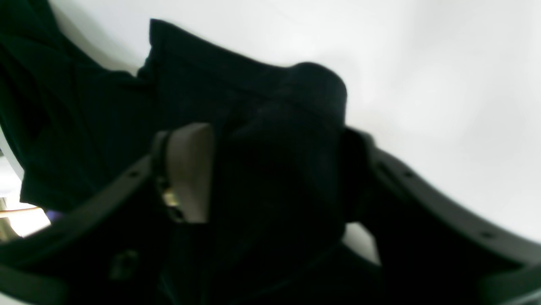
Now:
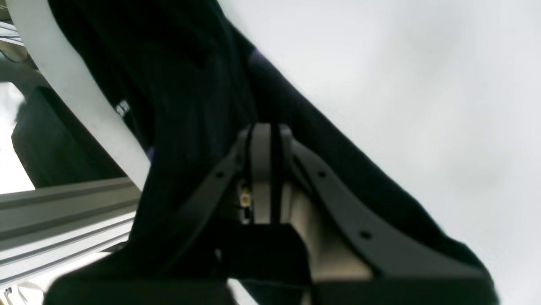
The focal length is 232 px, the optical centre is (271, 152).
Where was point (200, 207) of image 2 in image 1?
on the gripper
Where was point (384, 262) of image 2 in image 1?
on the gripper
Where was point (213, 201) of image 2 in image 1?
on the gripper
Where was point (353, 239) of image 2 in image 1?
on the gripper
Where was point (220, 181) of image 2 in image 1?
on the gripper
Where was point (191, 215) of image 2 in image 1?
on the gripper
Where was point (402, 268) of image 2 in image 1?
on the gripper
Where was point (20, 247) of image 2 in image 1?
out of view
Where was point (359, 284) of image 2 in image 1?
on the gripper
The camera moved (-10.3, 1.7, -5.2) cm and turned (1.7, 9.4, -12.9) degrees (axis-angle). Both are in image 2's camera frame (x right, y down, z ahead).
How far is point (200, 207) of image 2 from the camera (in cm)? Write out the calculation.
Match in image 1: it moves with the camera, so can't triangulate
Depth ≈ 7.1 cm
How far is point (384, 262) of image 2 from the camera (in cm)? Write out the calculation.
Match in image 1: it moves with the camera, so can't triangulate
Depth ≈ 5.0 cm
